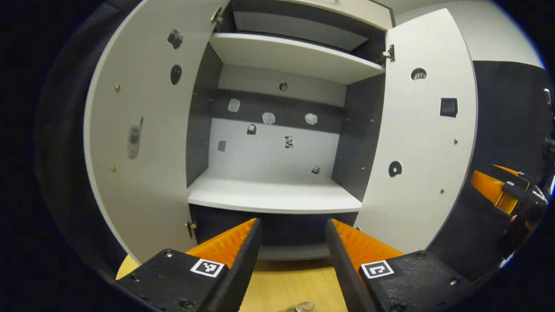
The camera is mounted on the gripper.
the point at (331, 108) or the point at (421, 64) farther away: The point at (331, 108).
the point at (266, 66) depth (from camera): 20.6 in.
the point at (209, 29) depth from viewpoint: 10.4 in.
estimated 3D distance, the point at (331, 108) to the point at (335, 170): 10.3 in.
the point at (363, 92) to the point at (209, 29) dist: 19.0 in.
